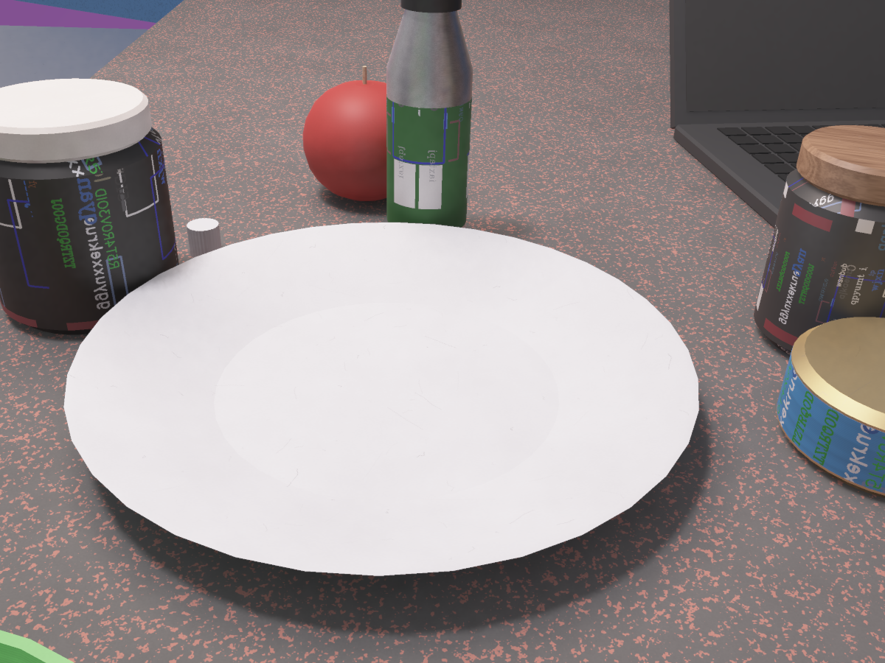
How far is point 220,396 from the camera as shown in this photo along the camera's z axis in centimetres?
36.4

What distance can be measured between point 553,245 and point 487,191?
8.5 cm

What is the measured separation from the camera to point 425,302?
1.428 ft

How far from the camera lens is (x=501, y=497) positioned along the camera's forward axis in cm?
31.0

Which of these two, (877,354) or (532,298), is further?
(532,298)

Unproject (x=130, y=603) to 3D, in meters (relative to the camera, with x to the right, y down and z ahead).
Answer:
(-0.097, 0.085, 0.275)

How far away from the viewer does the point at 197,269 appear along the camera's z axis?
1.385 feet

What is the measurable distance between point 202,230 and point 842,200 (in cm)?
31.0

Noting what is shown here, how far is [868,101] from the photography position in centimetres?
68.5

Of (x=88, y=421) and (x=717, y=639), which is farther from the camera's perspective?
(x=88, y=421)

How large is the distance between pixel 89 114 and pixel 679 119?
1.449ft

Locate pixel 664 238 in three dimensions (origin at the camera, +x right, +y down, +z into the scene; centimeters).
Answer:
(13.0, -5.5, 51.8)

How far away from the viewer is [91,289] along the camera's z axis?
0.393 meters

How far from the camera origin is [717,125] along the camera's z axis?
665mm

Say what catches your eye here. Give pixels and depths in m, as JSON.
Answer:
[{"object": "jar", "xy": [79, 201], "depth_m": 0.372}, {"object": "cap", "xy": [203, 236], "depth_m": 0.470}]

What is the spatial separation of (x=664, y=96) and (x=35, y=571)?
0.647 m

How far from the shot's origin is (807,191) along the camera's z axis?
0.378 metres
